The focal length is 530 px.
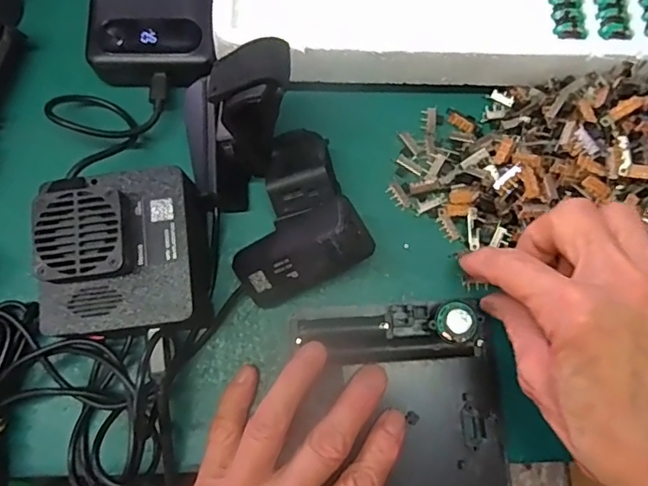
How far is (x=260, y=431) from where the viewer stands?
24.2cm

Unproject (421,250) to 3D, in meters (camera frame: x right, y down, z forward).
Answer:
(0.055, 0.004, 0.296)

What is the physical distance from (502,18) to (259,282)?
19.8 cm

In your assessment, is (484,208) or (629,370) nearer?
(629,370)

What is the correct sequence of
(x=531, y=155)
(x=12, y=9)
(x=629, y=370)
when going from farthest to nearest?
(x=12, y=9) → (x=531, y=155) → (x=629, y=370)

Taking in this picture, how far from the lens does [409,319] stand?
0.285m

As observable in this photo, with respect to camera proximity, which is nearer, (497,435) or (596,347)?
(596,347)

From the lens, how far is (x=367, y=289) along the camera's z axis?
0.957 ft

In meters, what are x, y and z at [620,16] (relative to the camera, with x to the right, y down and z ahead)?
(0.166, -0.126, 0.297)

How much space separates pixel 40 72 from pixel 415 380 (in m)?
0.285

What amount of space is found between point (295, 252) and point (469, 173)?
0.115 m

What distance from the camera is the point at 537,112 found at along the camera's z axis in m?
0.300

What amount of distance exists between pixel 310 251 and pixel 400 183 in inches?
3.38

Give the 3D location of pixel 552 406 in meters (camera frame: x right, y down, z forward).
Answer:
(0.094, 0.067, 0.218)

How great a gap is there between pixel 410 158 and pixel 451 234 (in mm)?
50

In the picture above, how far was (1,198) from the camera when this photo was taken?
299 mm

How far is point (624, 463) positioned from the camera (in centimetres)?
19.8

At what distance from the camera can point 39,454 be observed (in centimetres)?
27.6

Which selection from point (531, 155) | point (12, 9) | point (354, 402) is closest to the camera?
point (354, 402)

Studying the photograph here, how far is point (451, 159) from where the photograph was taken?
11.94 inches

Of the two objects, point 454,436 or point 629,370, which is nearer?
point 629,370

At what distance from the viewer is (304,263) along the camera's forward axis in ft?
0.813

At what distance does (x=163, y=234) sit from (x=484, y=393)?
184 mm
